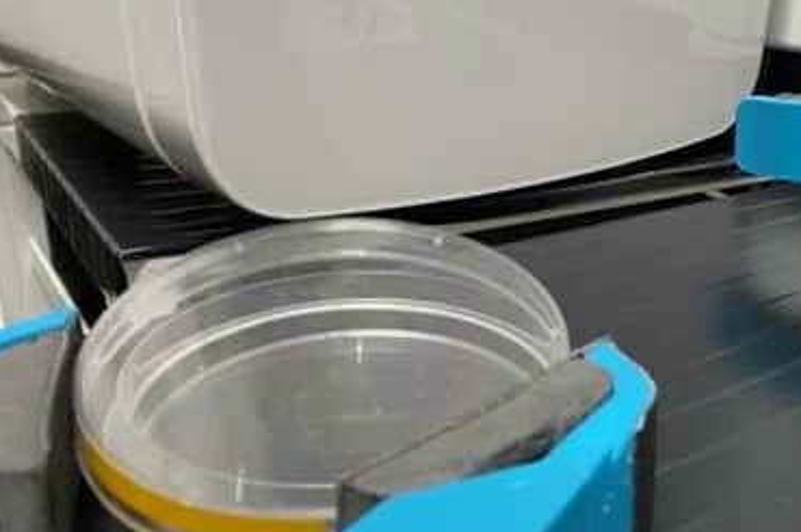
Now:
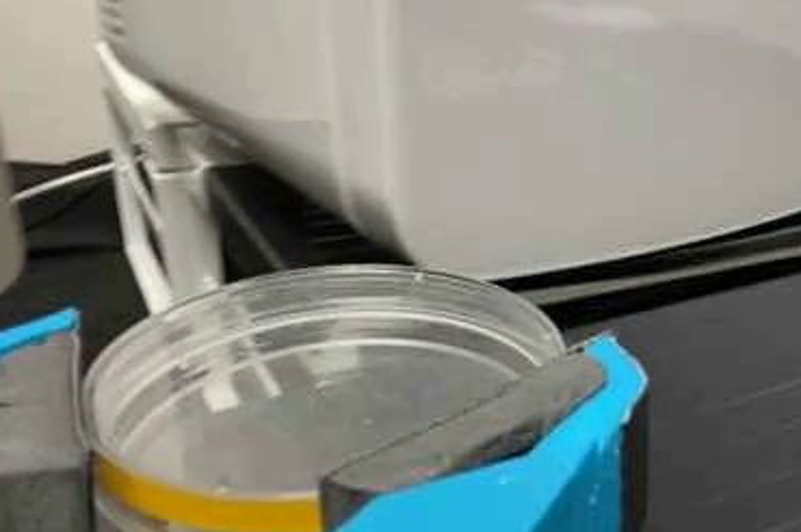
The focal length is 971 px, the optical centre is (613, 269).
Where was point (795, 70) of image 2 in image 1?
[643, 14]
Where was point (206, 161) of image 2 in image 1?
[19, 110]
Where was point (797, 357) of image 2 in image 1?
[642, 291]
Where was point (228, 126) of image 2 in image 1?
[42, 73]
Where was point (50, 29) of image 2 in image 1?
out of view
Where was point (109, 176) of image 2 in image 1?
out of view
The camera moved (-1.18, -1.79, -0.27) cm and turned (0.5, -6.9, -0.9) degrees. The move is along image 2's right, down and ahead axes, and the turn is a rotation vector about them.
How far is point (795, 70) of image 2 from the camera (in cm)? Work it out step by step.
Same point in image 1: (643, 14)
Lens distortion: small
With the camera's turn undone = (643, 14) rotated by (-0.5, 6.9, 0.9) degrees = (765, 22)
Parallax in y = 22 − 70 = -48 px
Pixels from centre = 22 − 269 = -247 px
Depth = (focal length × move down − pixels from centre × move ahead) ÷ parallax = (971 × (-1.79) − (-247) × (-0.27)) ÷ (-48) = (-1738.09 − 66.69) ÷ (-48) = -1804.78 ÷ (-48) = 37.6 cm
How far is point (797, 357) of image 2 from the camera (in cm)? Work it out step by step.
Same point in image 1: (642, 291)
Lens distortion: small
With the camera's turn undone = (642, 291) rotated by (-0.5, 6.9, 0.9) degrees = (760, 301)
Parallax in y = 301 − 357 = -56 px
Pixels from centre = 301 − 269 = 32 px
Depth = (focal length × move down − pixels from centre × move ahead) ÷ parallax = (971 × (-1.79) − 32 × (-0.27)) ÷ (-56) = (-1738.09 − (-8.64)) ÷ (-56) = -1729.45 ÷ (-56) = 30.9 cm
